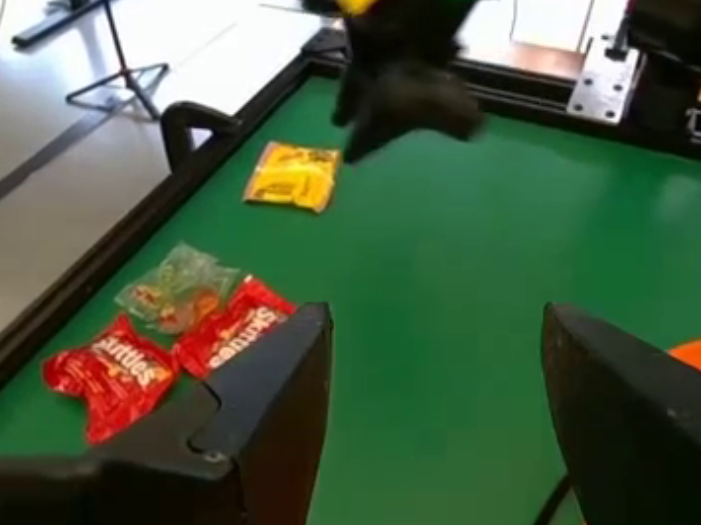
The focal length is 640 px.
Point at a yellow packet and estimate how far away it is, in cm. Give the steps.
Pixel: (293, 178)
Edge pixels: (255, 169), (335, 182)
Span in the image = √((335 − 255)² + (182 − 169)²) = 81 px
Real span ≈ 7.3 cm
Depth = focal length × real span ÷ span in the image = 640 × 7.3 ÷ 81 = 57.7 cm
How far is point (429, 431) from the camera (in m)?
0.384
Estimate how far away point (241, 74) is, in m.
2.465
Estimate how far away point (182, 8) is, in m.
2.886
